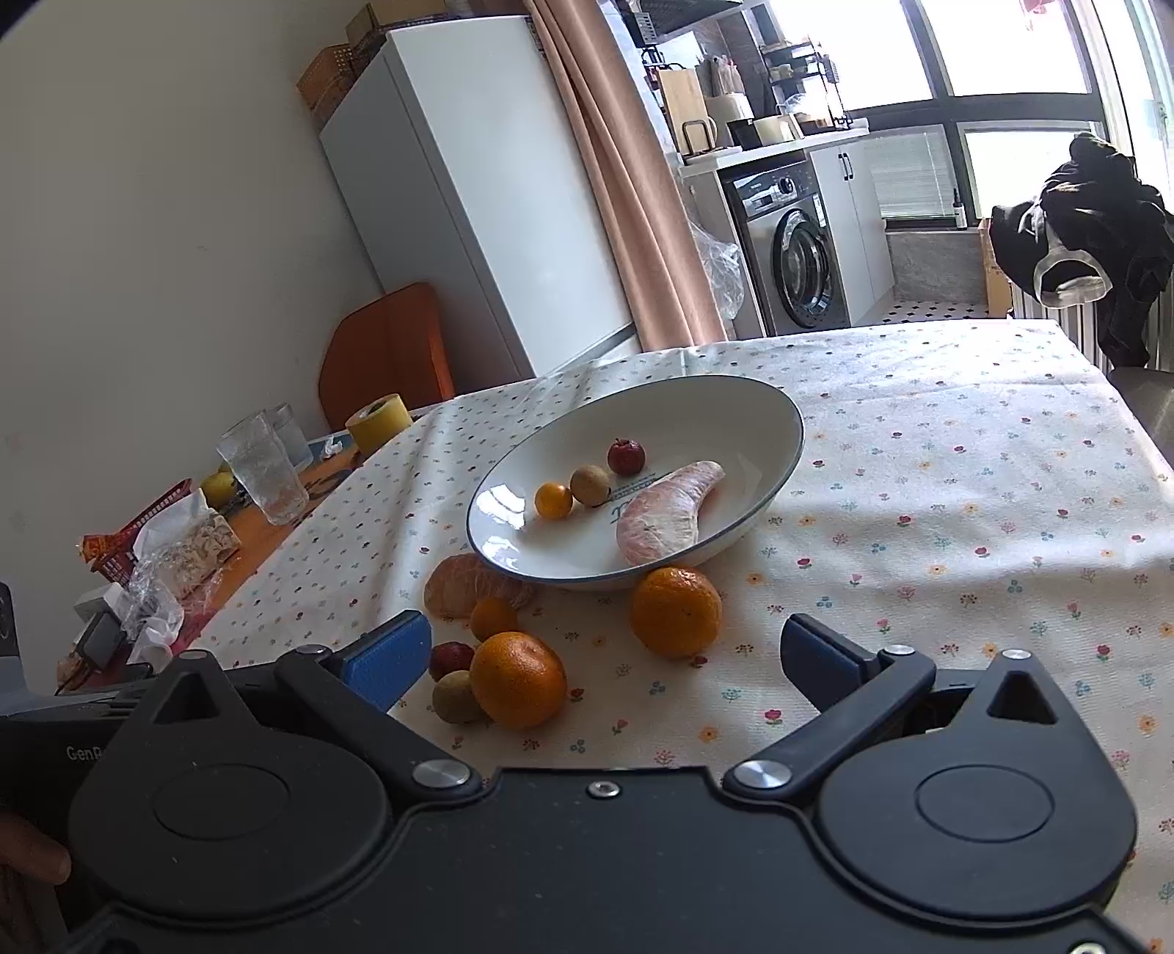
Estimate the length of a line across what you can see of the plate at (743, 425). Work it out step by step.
Actual size ≈ 19.0 cm
Opposite edges: (469, 539), (802, 431)
Apparent size = √((802 - 469)² + (539 - 431)²) = 350 px
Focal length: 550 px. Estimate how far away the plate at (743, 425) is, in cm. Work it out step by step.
Distance = focal length · actual size / apparent size = 550 · 19.0 / 350 = 29.9 cm
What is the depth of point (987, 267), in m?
1.693
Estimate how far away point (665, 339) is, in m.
1.304
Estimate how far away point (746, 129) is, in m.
1.620
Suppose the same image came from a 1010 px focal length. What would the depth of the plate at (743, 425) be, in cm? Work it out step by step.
Distance = focal length · actual size / apparent size = 1010 · 19.0 / 350 = 54.8 cm
